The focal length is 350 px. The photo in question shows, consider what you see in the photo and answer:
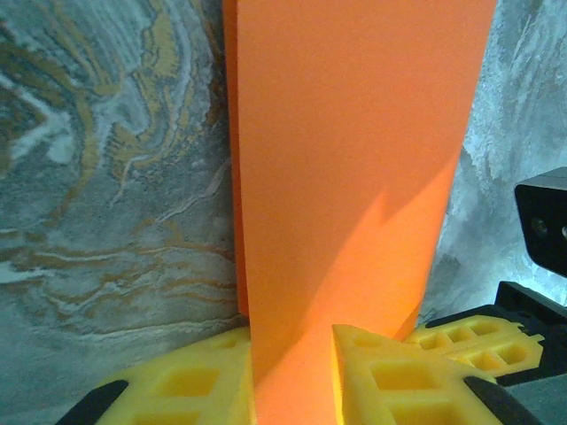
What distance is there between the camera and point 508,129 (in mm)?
162

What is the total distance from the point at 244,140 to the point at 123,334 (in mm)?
47

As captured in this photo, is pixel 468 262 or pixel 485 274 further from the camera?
pixel 485 274

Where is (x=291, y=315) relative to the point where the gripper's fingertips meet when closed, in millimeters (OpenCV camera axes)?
(0, -6, 7)

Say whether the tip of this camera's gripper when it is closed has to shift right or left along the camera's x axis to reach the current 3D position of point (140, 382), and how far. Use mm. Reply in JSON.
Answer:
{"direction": "left", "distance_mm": 29}

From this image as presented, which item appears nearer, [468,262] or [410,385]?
[410,385]

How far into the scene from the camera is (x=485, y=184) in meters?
0.165

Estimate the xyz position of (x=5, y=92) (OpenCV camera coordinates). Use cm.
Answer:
(-3.9, -1.7, 4.8)

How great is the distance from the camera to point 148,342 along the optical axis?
7.4 centimetres

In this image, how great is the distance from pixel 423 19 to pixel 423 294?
0.113m

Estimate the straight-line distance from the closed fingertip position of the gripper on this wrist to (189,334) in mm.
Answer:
28

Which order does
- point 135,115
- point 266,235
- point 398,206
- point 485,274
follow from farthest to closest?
point 485,274
point 398,206
point 266,235
point 135,115

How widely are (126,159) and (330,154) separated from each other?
1.95 inches

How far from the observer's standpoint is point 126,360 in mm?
72

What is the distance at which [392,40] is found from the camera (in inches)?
3.56

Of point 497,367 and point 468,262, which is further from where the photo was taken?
point 468,262

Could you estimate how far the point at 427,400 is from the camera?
57 millimetres

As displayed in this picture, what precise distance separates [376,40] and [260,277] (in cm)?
6.6

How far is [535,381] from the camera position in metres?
0.117

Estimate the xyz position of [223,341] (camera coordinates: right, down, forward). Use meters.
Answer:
(-0.015, 0.030, 0.080)

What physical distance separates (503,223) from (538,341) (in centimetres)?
8.2

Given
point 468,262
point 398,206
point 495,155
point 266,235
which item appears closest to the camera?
point 266,235

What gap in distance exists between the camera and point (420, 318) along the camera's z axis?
16.5cm

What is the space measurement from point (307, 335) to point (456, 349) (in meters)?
0.074

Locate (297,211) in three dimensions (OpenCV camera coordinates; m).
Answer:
(0.002, 0.000, 0.088)

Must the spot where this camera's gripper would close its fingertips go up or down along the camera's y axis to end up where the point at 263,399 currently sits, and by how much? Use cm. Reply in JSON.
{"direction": "down", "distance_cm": 2.1}

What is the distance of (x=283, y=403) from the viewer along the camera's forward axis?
0.368ft
